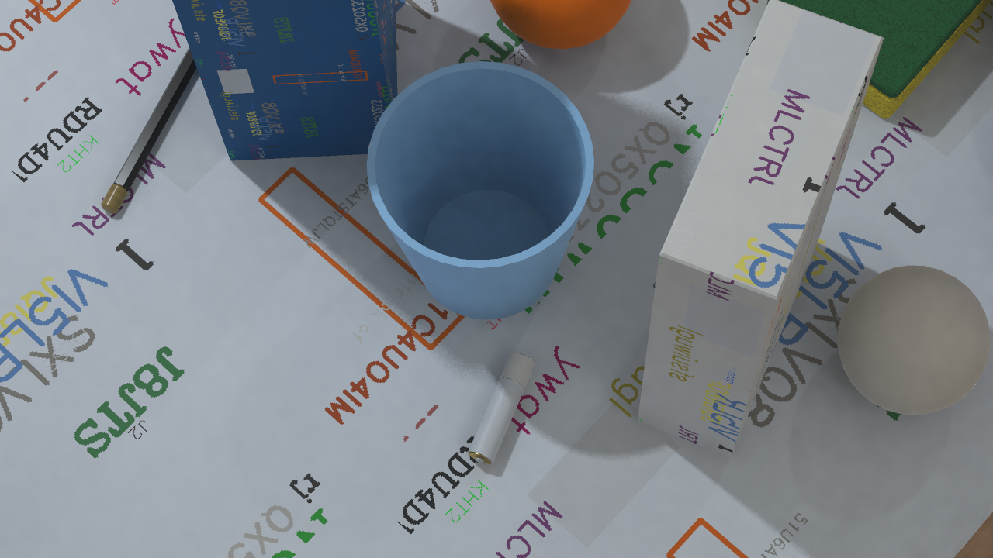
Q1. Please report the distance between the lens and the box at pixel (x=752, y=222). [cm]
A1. 61.1 cm

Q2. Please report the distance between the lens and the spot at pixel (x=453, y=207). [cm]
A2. 80.0 cm

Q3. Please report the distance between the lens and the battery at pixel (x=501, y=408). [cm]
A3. 76.1 cm

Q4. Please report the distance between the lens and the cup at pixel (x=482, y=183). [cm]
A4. 79.8 cm

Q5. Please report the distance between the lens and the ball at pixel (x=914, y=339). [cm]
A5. 72.0 cm

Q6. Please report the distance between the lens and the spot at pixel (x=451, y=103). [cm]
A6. 74.6 cm

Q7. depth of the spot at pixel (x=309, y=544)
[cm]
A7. 75.4 cm

